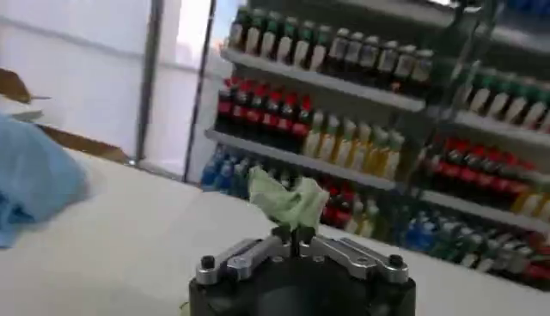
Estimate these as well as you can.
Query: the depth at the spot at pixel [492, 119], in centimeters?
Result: 117.3 cm.
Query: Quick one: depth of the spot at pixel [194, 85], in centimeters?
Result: 189.4 cm.
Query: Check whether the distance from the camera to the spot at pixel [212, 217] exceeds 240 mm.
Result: Yes.
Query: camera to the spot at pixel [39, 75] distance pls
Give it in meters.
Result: 2.041 m.
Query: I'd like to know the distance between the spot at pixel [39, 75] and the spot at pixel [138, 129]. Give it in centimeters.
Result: 85.1 cm.
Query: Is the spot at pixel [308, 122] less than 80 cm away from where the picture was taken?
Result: No.
